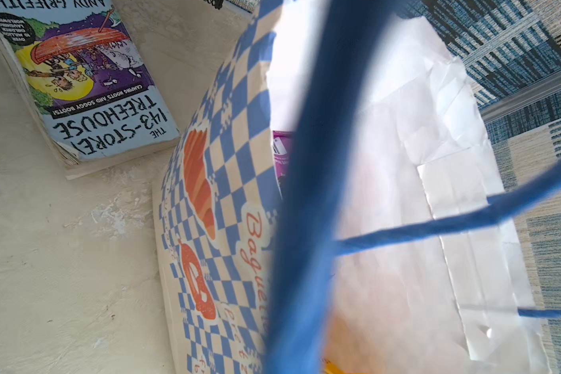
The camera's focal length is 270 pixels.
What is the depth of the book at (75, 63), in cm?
30.3
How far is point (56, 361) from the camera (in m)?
0.253
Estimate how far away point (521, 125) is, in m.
0.719
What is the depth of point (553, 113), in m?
0.665
